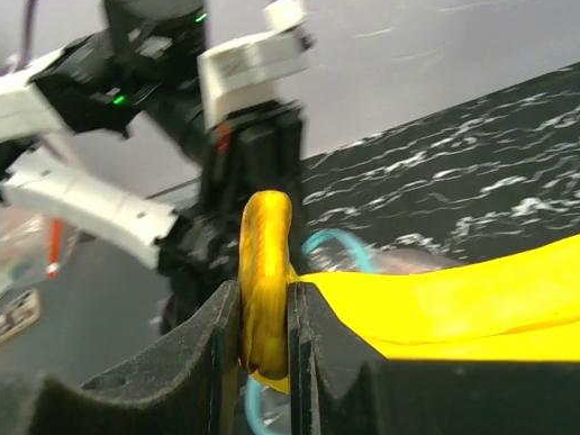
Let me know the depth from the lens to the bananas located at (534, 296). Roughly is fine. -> About 18 cm.
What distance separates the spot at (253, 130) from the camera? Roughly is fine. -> About 33 cm.
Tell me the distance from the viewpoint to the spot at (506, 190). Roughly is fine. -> About 63 cm.
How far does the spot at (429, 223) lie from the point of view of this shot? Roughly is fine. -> About 63 cm.
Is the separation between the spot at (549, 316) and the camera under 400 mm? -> Yes.
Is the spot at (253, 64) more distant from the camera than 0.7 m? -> No.
